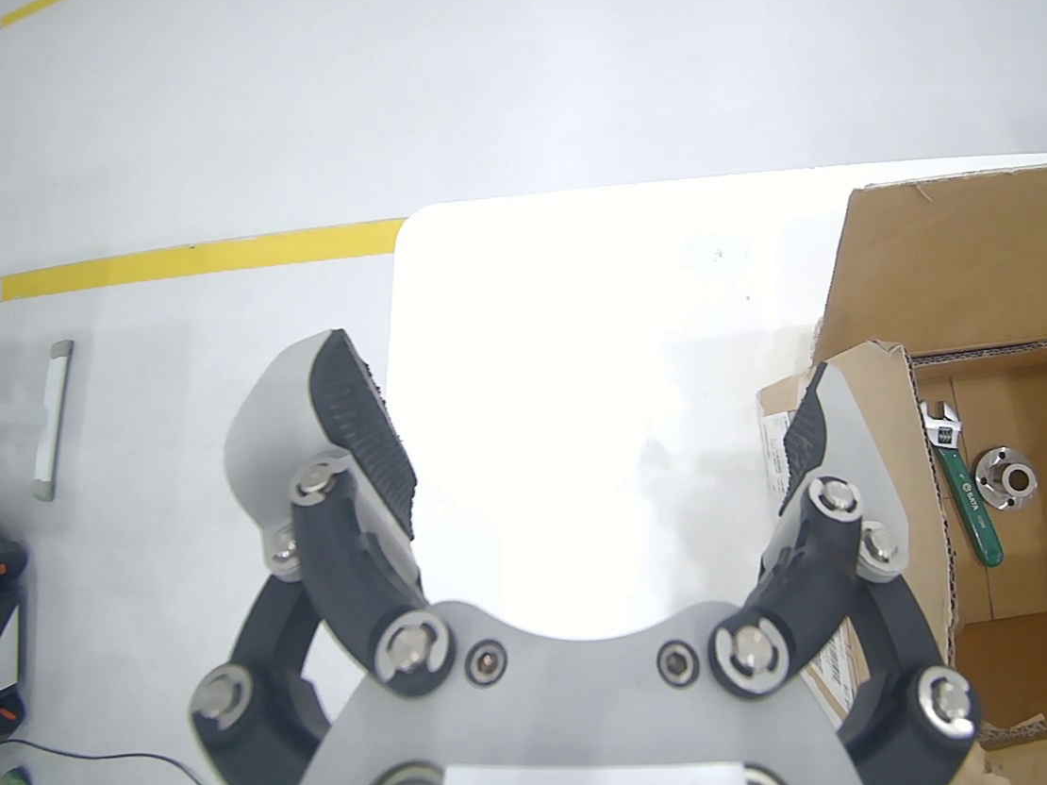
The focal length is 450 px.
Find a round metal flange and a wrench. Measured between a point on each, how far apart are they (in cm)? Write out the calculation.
Round metal flange: at (1004, 475), depth ~ 37.7 cm
Wrench: at (940, 429), depth ~ 40.4 cm
Offset in the image plane ~ 5.5 cm
Depth offset = 40.4 - 37.7 = 2.7 cm
Total distance = sqrt(offset in the image plane**2 + depth offset**2) = sqrt(5.5**2 + 2.7**2) = 6.1 cm
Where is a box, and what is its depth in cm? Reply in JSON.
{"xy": [1045, 301], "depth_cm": 25.0}
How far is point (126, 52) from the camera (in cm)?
152.9
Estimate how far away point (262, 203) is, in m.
1.333
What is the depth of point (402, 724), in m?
0.053
